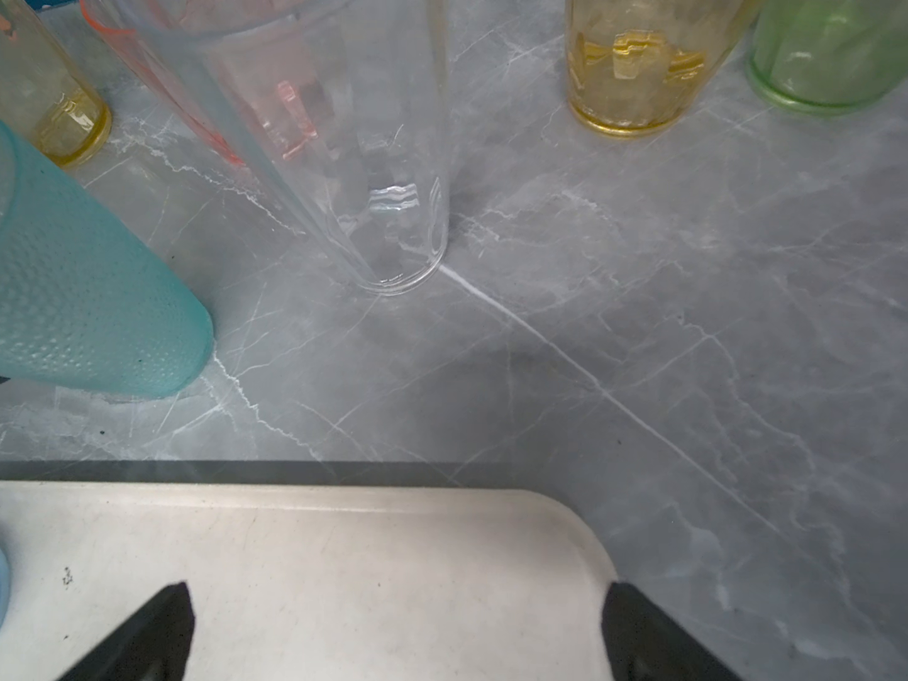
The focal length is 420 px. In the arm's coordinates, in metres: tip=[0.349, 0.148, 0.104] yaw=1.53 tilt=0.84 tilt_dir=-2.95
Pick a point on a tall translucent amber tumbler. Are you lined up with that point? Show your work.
Tall translucent amber tumbler: at (649, 51)
Where the gripper would land if lowered vertically: (442, 570)
Error right in the image ≈ 0.098 m
Error up in the image ≈ 0.188 m
Image right, in the arm's axes = (cos(yaw), sin(yaw)) = (cos(1.53), sin(1.53)) = (0.041, 0.999)
Image up, in the arm's axes = (-sin(yaw), cos(yaw)) = (-0.999, 0.041)
Move = error right · image right + error up · image up = 0.098 · (0.041, 0.999) + 0.188 · (-0.999, 0.041) = (-0.184, 0.106) m
Target = tip + move = (0.349, 0.148) + (-0.184, 0.106) = (0.165, 0.254) m
Length of the move = √((-0.184)² + 0.106²) = 0.212 m
Lined up (within 0.02 m)? 0.212 ≥ 0.02, so no
